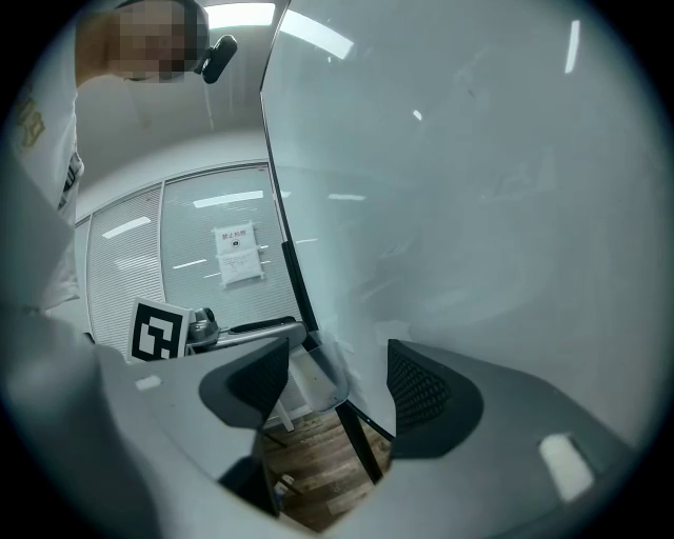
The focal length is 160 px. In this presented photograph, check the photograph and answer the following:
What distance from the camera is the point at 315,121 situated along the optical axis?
0.430 ft

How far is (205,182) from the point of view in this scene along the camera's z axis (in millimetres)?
1093

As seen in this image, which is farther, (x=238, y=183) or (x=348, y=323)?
(x=238, y=183)

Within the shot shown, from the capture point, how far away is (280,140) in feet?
0.754

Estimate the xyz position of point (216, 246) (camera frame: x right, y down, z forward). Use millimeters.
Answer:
(-941, -164, 1063)

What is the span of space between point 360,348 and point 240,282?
121.4 centimetres

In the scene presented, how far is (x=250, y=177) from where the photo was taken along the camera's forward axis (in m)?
1.257

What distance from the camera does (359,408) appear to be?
8.00 inches

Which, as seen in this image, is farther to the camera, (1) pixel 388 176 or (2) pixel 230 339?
(2) pixel 230 339

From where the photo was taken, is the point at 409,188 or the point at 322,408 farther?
the point at 322,408

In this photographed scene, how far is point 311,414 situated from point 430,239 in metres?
1.633

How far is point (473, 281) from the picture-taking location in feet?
0.197

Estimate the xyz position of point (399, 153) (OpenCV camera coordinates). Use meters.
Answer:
(0.035, -0.064, 0.074)

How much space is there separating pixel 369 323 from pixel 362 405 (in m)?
0.163

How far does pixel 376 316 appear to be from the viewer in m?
0.127

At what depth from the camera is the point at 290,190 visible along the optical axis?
0.772ft

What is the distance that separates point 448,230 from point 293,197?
0.223m

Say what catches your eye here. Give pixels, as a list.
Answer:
- wooden floor (315, 475)
